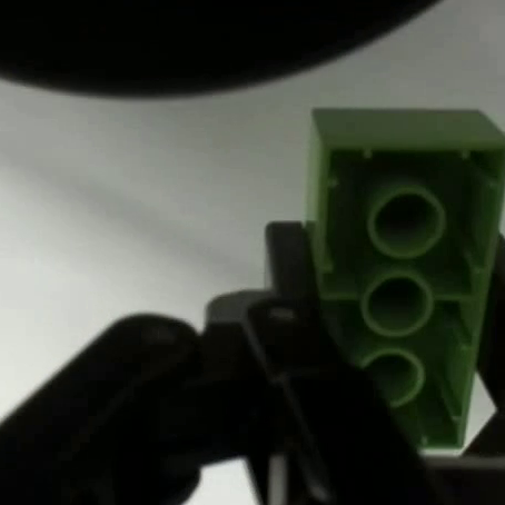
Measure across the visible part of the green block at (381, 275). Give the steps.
Physical span ≈ 3.1 cm
Edge pixels: (316, 272), (488, 282)
Span in the image = √((488 - 316)² + (282 - 272)²) = 172 px
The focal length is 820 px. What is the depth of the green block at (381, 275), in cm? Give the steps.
Depth = focal length × physical span / span in the image = 820 × 3.1 / 172 = 14.8 cm
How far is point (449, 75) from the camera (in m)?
0.215
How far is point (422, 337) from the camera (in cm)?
15.9
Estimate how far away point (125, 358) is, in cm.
11.2
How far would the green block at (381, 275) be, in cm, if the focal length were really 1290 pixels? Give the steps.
Depth = focal length × physical span / span in the image = 1290 × 3.1 / 172 = 23.2 cm
